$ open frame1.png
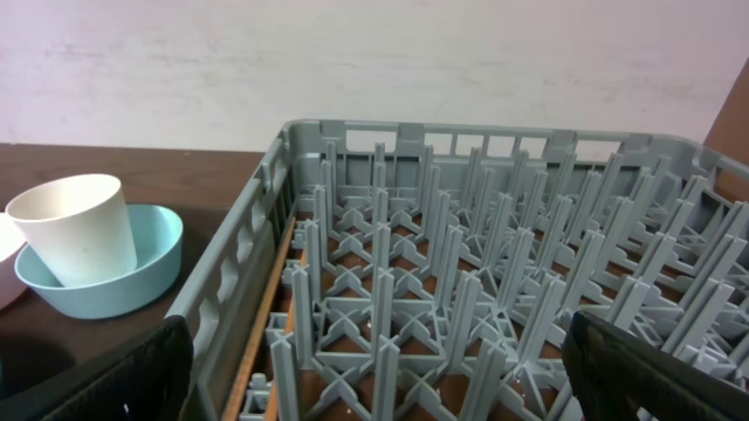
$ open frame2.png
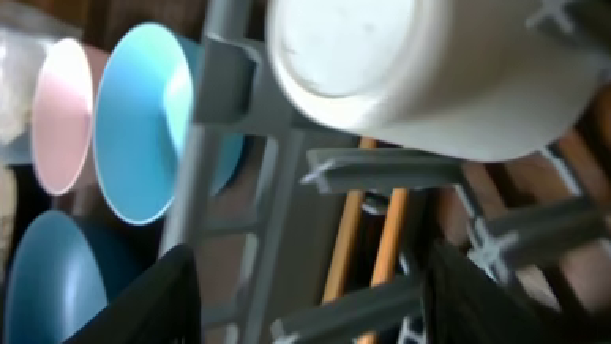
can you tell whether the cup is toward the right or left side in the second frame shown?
Right
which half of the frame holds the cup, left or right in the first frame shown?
Left
